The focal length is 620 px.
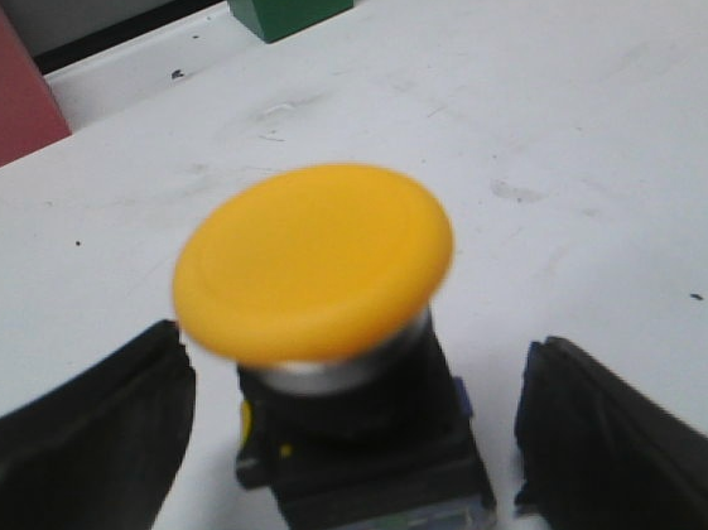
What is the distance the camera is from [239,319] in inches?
2.81

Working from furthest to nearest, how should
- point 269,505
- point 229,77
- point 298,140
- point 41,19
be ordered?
point 41,19 → point 229,77 → point 298,140 → point 269,505

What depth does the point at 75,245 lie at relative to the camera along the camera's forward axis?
0.684 feet

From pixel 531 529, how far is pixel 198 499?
7.0 centimetres

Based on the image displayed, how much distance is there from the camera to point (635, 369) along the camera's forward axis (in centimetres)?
14.0

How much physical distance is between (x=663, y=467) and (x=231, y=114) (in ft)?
0.700

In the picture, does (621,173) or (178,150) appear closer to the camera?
(621,173)

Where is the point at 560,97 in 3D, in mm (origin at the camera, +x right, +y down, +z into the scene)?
(74, -60, 218)

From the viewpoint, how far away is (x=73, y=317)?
0.185 m

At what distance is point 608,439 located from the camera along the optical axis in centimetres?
8.8

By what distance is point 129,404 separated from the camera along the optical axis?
9.2 cm

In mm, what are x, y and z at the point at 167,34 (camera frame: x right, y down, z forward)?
(-94, -116, 311)

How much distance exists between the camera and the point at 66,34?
310 mm

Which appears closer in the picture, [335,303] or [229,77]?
[335,303]

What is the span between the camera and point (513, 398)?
0.463 ft

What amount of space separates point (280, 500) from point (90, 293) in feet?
0.382

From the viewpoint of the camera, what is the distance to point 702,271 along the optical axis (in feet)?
0.510

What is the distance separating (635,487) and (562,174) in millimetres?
125

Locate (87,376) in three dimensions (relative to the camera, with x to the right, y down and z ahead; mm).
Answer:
(-38, 16, 91)

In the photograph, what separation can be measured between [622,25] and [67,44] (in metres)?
0.262

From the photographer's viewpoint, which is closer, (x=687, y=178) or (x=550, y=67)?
(x=687, y=178)

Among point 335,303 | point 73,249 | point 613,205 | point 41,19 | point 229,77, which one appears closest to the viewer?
point 335,303

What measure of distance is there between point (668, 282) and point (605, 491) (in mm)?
83
